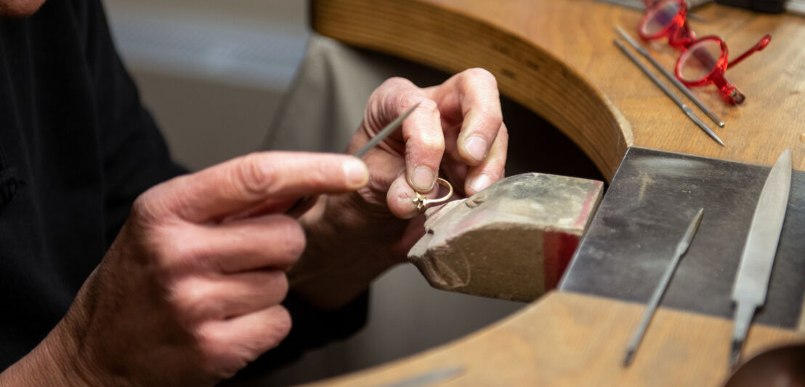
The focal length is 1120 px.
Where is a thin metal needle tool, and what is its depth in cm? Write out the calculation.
Position in the image: (662, 287)
Opposite edges: (623, 364), (702, 208)
Span in pixels = sqrt((702 - 623)^2 + (364 - 208)^2) = 175 px
Real span: about 8.8 cm
Distance = focal length * real span / span in pixels = 1120 * 8.8 / 175 = 56.3 cm
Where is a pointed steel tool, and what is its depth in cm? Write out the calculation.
Position in the image: (760, 251)
Opposite edges: (731, 364), (785, 149)
Span in pixels = sqrt((785 - 731)^2 + (364 - 149)^2) = 222 px
Real span: about 11.7 cm
Distance = focal length * real span / span in pixels = 1120 * 11.7 / 222 = 59.0 cm
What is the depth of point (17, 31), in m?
0.838
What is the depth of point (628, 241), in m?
0.607
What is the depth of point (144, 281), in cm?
62.9
